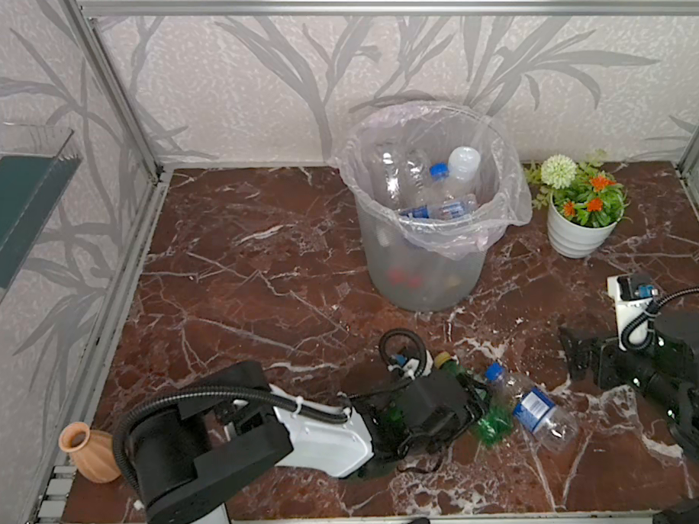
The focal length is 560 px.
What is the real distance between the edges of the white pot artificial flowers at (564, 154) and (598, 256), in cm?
21.0
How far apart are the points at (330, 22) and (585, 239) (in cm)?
60.4
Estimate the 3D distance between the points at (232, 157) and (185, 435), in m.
0.86
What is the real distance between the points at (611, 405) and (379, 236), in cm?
46.0
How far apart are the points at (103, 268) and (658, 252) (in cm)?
107.2
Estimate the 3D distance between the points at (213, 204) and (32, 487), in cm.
56.9
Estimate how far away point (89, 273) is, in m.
1.04
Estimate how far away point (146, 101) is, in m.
1.13
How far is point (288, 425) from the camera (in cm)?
50.0
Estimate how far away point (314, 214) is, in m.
1.15
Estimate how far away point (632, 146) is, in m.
1.25
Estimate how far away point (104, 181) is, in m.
1.10
